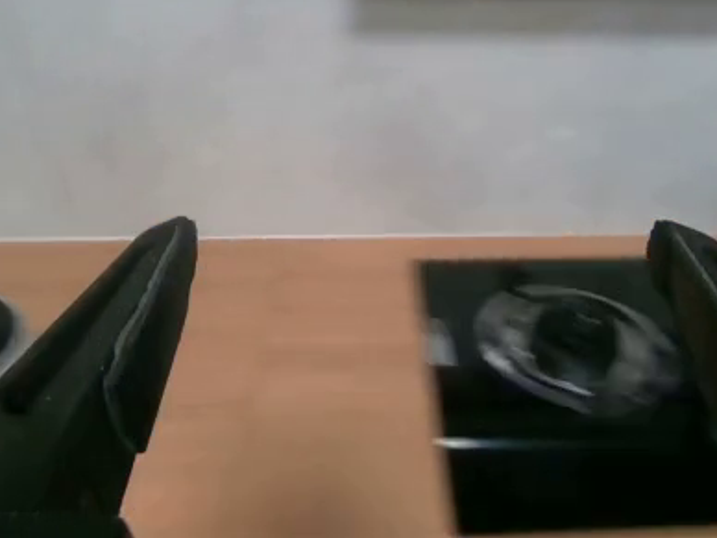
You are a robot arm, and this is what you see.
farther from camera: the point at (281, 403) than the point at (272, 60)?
No
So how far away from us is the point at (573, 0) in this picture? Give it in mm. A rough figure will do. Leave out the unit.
713
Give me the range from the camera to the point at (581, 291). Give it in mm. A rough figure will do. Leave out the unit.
753
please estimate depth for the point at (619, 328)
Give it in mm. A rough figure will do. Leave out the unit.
691
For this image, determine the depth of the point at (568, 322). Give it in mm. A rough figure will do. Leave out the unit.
711
